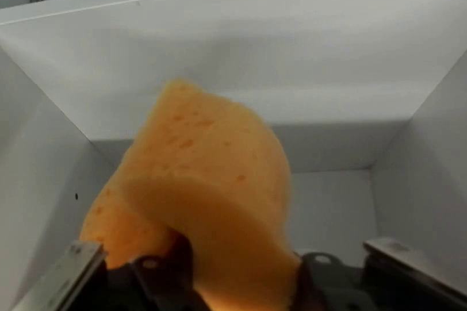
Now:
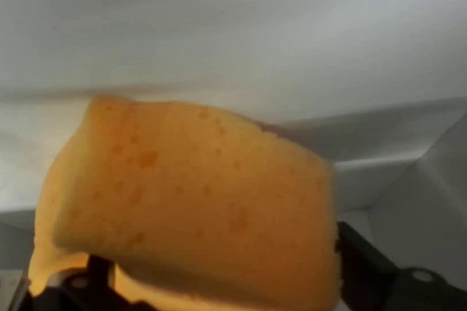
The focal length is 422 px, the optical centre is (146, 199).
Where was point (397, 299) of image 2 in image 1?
on the gripper
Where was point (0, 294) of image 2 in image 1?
on the gripper
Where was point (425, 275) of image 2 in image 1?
on the gripper
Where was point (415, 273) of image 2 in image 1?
on the gripper
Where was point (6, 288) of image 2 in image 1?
on the gripper
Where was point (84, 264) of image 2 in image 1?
on the gripper
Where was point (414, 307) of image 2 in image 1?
on the gripper
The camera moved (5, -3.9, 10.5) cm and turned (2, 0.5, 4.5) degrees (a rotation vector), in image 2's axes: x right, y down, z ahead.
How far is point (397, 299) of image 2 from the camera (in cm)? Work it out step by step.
Same point in image 1: it moves with the camera, so can't triangulate
Depth ≈ 10.2 cm
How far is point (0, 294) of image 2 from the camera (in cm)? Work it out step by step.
Same point in image 1: it moves with the camera, so can't triangulate
Depth ≈ 10.8 cm
